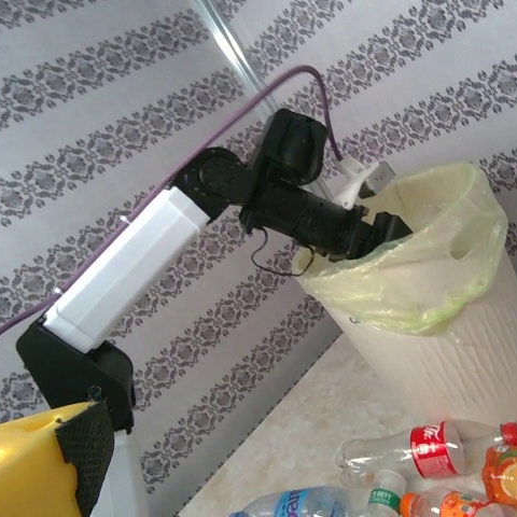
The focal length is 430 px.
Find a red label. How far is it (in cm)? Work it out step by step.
Pixel: (428, 441)
Edges: (412, 456), (447, 447)
Size in pixels = √((447 - 412)² + (456 - 447)²) = 36 px
True size ≈ 4.4 cm
Depth = focal length × true size / size in pixels = 430 × 4.4 / 36 = 52.6 cm
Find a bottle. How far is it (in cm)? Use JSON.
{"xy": [449, 447], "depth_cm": 49.7}
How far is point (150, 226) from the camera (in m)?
0.406
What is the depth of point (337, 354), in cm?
92.7
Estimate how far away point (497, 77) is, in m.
0.631
